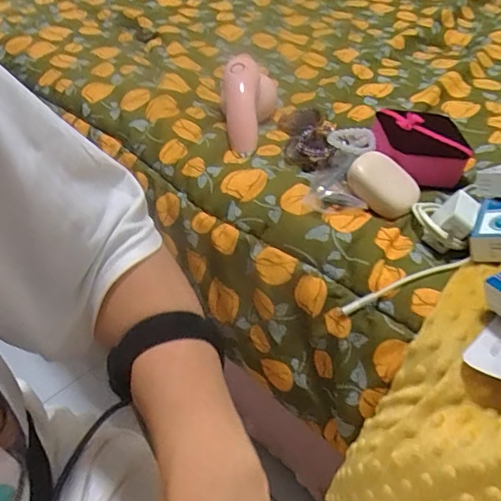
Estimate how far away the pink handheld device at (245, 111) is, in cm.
64.9
